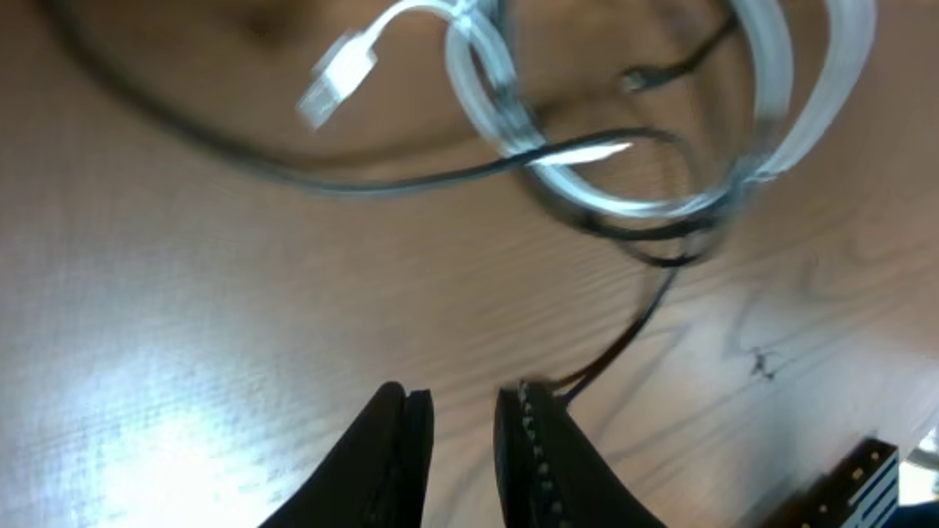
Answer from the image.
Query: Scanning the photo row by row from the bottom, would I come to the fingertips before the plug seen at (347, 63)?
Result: yes
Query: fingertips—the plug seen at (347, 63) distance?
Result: 15.3 cm
